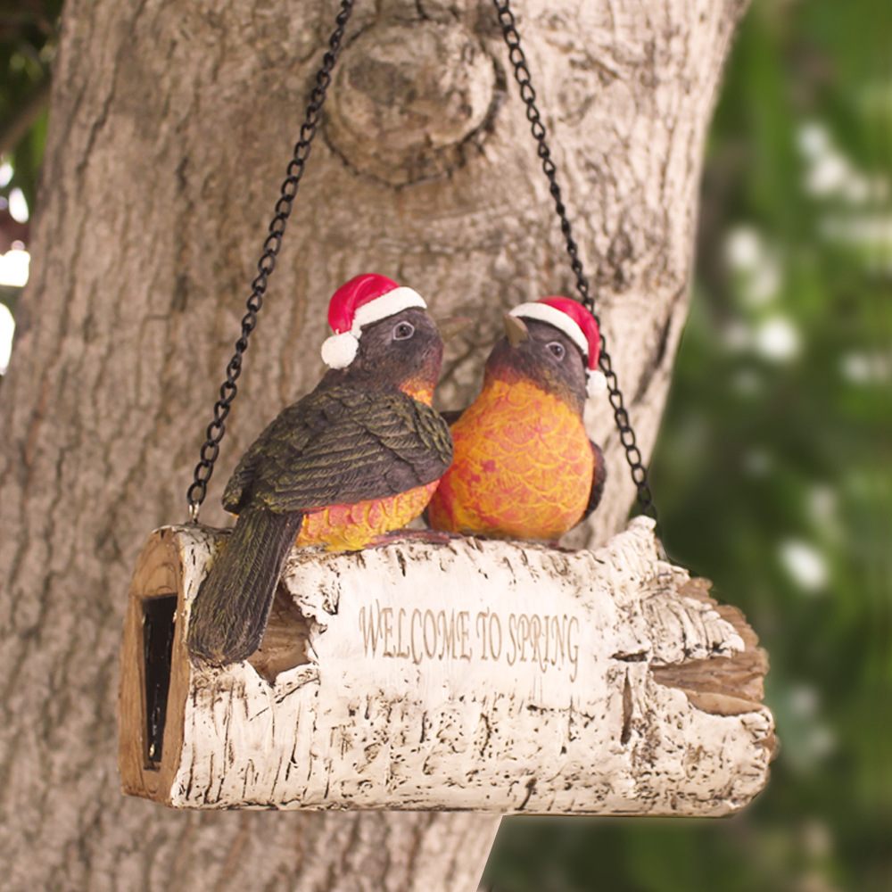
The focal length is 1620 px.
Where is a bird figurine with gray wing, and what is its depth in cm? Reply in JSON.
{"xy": [332, 461], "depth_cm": 49.0}
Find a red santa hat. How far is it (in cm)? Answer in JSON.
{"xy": [362, 313], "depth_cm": 52.9}
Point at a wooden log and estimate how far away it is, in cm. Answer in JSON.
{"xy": [453, 683], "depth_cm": 50.0}
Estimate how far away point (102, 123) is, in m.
0.66
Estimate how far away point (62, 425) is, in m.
0.65
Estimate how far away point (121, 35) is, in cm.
65.2
